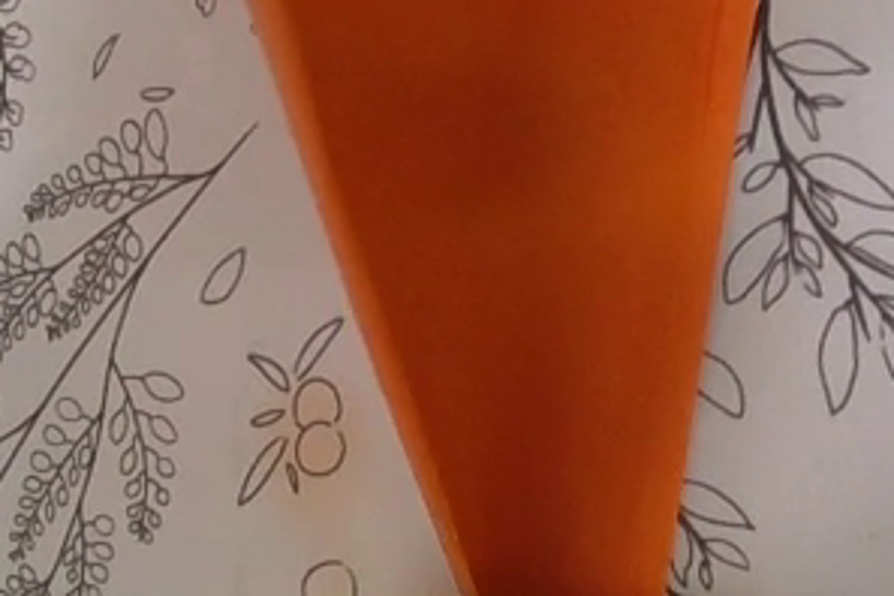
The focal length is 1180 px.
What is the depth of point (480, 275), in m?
0.095
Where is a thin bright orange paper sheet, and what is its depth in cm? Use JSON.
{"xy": [510, 55], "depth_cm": 9.5}
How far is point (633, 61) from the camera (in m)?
0.094
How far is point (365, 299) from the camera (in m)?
0.095
